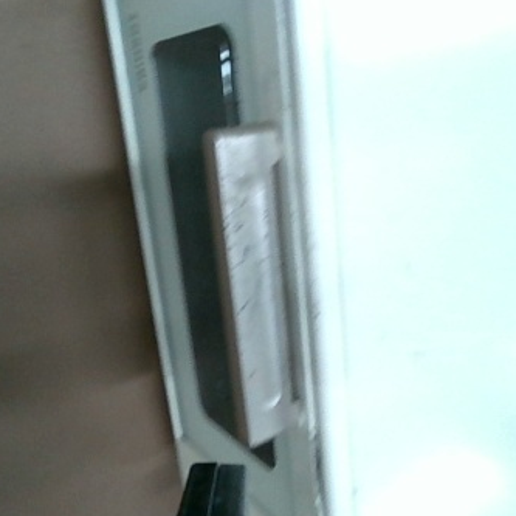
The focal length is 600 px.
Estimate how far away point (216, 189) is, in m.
0.230
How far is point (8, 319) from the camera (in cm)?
37.4
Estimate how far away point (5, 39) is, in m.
0.341
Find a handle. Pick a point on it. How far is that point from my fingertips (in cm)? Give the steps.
Where the fingertips would meet: pixel (226, 488), depth ≈ 15.5 cm
Handle: pixel (242, 154), depth ≈ 22.7 cm
Ahead = object depth - fingertip depth = 22.7 - 15.5 = 7.2 cm
Right of the fingertips ≈ 0.1 cm
Down from the fingertips ≈ -10.2 cm
Straight-line distance = √(ahead² + right² + down²) = √(7.2² + 0.1² + (-10.2)²) = 12.5 cm
